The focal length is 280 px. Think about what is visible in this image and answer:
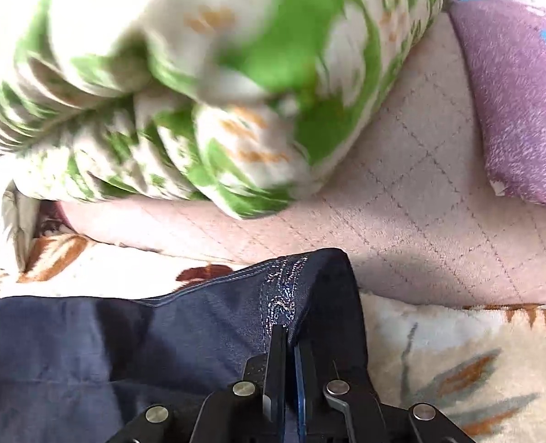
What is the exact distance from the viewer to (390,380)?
14.3 centimetres

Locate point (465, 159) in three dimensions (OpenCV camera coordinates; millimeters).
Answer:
(105, -38, 127)

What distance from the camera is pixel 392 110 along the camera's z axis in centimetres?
13.5

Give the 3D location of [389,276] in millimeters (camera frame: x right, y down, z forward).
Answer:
(81, 37, 182)

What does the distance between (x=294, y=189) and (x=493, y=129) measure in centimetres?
11.7

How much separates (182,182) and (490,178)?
0.518ft

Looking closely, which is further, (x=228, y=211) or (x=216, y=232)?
(x=216, y=232)

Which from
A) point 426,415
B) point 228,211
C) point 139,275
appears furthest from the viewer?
point 139,275

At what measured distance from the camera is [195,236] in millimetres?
239

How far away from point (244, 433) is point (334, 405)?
0.087 ft

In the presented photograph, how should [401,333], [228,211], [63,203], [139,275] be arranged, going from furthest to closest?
1. [63,203]
2. [139,275]
3. [401,333]
4. [228,211]

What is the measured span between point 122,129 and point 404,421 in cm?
17.6

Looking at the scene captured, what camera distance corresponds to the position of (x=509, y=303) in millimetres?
147

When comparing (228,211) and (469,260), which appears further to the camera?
(469,260)

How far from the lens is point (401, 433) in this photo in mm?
55

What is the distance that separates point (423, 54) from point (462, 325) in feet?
0.588

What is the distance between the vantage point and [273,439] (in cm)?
5.9

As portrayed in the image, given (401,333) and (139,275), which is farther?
(139,275)

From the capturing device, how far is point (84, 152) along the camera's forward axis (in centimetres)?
14.9

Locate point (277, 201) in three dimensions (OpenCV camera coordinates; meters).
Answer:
(0.001, -0.007, 0.094)

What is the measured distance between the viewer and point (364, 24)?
48 mm

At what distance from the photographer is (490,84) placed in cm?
10.7

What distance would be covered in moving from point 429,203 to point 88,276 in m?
0.353
